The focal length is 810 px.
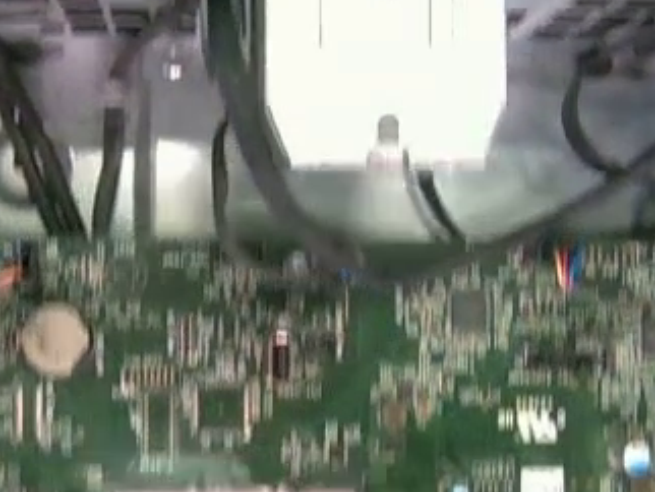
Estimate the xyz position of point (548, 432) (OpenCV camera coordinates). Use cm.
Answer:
(6.6, 5.7, 25.3)

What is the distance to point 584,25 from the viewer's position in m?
0.254

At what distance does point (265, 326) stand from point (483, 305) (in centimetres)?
6.6

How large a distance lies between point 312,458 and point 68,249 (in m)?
0.097

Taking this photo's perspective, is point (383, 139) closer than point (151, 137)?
Yes

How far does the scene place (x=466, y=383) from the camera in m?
0.251

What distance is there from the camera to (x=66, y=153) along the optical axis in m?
0.251

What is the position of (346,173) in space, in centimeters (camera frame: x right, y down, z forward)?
(0.5, -2.3, 26.2)

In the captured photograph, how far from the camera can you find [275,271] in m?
0.243

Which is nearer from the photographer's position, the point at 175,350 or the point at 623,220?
the point at 175,350

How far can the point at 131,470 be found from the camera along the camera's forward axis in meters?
0.233

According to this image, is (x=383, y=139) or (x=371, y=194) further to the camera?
(x=371, y=194)

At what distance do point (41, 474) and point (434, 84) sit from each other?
15.8cm

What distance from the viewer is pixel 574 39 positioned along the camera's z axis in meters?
0.266

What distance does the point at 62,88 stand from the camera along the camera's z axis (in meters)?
0.252

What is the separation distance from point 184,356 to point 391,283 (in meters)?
0.066

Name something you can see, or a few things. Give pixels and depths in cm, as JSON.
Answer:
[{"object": "motherboard", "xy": [230, 391], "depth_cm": 23.9}]

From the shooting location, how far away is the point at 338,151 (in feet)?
0.535
